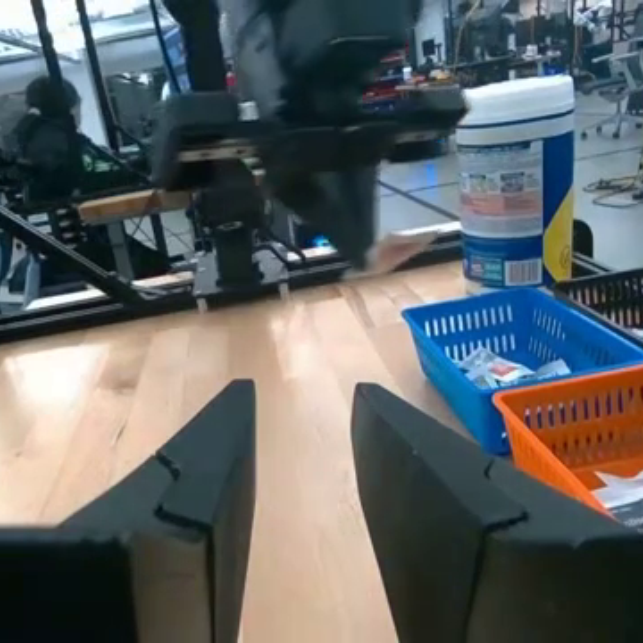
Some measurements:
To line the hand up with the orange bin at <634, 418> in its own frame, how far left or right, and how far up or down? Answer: To center the orange bin at <634, 418> on the tool axis, the gripper moves 23.1 centimetres to the right and 12.8 centimetres down.
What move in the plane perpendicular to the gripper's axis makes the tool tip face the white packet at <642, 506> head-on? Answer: Pointing the fingers straight at the white packet at <642, 506> calls for a shift of 19.8 centimetres to the right and 14.4 centimetres down.
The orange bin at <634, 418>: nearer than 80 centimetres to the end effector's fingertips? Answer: Yes
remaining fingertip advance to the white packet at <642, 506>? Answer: The approach depth from the fingertips to the white packet at <642, 506> is about 15.8 centimetres.
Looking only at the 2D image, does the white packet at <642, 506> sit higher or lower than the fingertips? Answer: The white packet at <642, 506> is lower in the 2D image.
